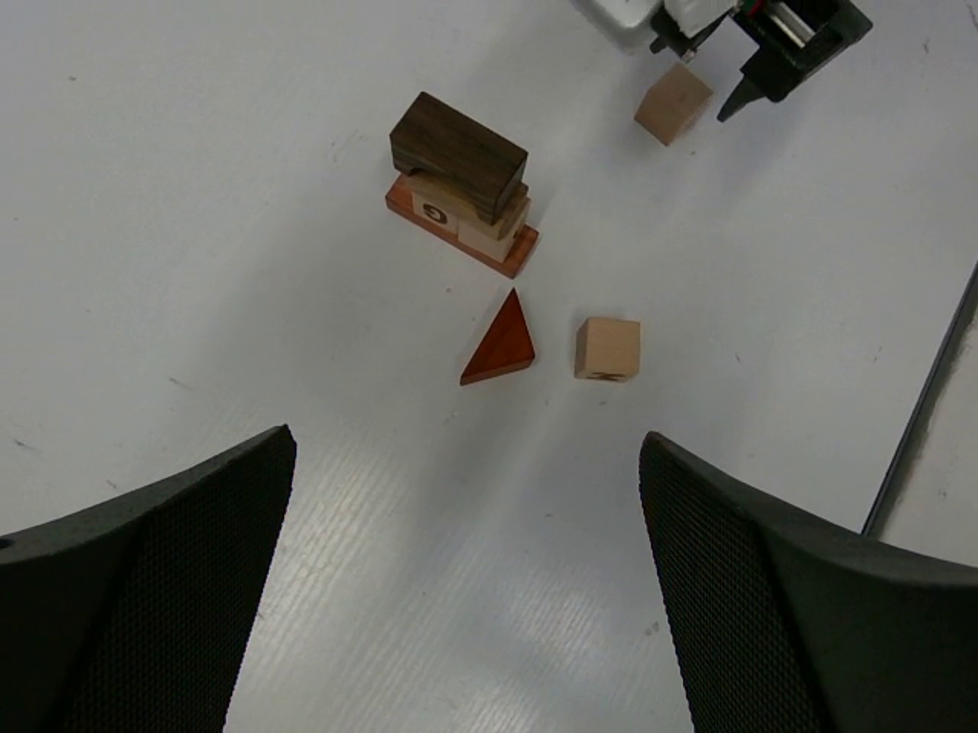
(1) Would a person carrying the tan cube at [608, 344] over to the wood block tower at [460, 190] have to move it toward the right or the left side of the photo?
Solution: left
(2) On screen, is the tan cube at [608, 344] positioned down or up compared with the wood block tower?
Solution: down
